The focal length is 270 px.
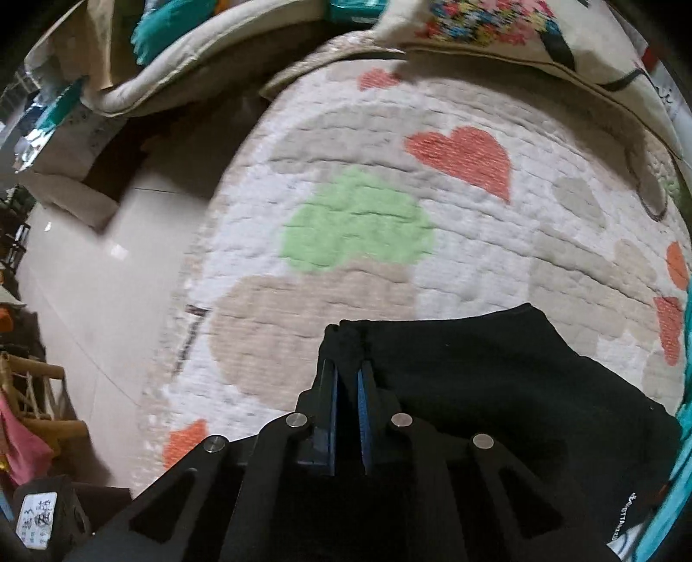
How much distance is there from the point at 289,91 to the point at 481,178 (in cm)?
23.7

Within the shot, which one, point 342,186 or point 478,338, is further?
point 342,186

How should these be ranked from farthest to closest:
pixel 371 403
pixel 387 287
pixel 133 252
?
pixel 133 252
pixel 387 287
pixel 371 403

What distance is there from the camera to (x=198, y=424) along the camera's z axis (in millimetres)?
150

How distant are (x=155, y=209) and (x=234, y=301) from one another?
76.3 centimetres

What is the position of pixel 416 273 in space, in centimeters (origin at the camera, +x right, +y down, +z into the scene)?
(4.6, -1.5, 16.0)

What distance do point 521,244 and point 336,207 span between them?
0.138 metres

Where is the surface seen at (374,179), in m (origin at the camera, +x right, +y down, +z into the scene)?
(0.024, -0.086, 0.180)

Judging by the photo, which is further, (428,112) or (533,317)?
(428,112)

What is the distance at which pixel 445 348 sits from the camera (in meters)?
0.134

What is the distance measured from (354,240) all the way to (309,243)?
0.030 meters

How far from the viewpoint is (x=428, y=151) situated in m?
0.181

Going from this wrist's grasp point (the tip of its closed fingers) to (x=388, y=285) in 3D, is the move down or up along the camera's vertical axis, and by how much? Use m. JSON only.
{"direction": "up", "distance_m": 0.044}

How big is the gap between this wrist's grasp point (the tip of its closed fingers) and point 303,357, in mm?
33

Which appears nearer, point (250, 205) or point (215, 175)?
point (250, 205)

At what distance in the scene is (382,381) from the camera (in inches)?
5.20

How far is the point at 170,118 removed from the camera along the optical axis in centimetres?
71.0

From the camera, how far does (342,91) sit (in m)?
0.211

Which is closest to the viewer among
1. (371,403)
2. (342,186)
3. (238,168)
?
(371,403)

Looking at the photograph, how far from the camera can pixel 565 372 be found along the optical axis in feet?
0.383

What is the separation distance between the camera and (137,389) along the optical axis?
512mm

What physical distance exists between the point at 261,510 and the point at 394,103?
11.09 inches

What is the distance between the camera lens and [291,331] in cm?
15.7

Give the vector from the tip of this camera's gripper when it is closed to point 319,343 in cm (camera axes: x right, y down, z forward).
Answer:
(-1.4, -1.0, 2.4)

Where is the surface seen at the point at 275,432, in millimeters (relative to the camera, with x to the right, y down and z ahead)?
(-20, 41, 71)

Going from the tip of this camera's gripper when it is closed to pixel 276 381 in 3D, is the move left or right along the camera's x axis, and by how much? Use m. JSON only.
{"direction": "left", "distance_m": 0.040}

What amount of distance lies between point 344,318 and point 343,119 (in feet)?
0.577
